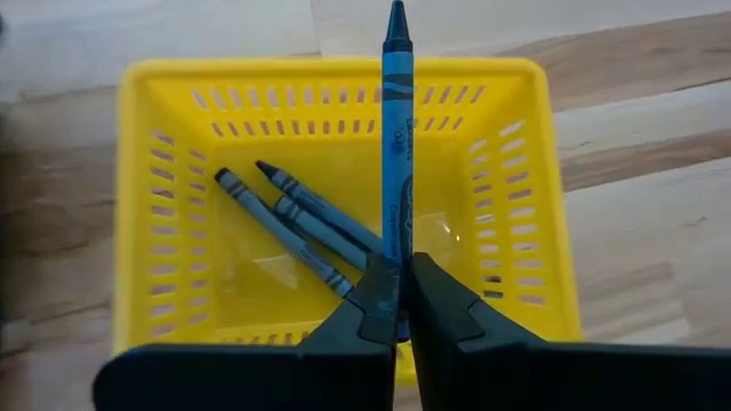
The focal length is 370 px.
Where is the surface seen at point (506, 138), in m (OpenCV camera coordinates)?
(0.059, -0.030, 0.157)

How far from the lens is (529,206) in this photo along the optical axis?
146mm

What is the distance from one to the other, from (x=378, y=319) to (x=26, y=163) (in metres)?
0.20

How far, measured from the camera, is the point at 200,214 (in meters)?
0.16

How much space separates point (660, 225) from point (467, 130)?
0.12m

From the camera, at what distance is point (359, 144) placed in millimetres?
186

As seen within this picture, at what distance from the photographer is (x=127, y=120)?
12.3 centimetres

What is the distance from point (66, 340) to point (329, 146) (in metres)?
0.15

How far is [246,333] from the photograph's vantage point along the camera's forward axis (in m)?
0.17

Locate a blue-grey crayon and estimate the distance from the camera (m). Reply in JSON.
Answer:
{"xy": [398, 148], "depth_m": 0.096}

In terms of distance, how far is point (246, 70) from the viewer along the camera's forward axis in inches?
5.17

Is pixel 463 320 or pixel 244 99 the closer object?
pixel 463 320

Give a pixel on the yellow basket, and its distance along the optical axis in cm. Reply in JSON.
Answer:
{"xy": [149, 217], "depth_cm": 12.8}

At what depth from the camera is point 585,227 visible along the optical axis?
0.644 feet

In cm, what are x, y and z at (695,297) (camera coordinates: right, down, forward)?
(17.7, 4.8, 19.8)

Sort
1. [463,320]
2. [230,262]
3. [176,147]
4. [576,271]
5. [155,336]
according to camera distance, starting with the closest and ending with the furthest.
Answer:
1. [463,320]
2. [155,336]
3. [176,147]
4. [230,262]
5. [576,271]

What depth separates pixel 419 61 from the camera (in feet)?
0.44

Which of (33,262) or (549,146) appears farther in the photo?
(33,262)
